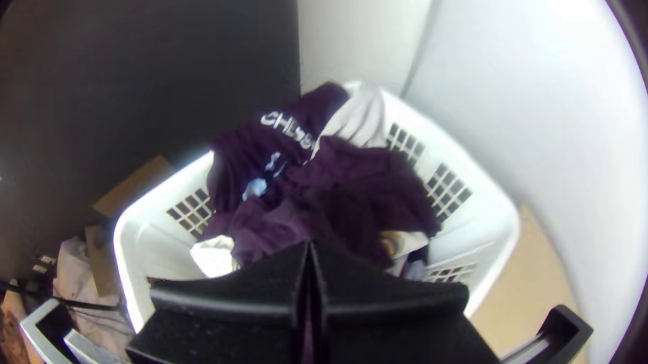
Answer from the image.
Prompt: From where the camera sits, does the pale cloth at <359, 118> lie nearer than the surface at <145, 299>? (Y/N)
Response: N

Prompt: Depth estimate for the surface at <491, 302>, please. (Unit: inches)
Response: 9.3 in

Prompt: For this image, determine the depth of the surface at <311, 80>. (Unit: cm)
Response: 102.1 cm

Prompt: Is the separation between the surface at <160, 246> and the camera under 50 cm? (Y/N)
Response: Y

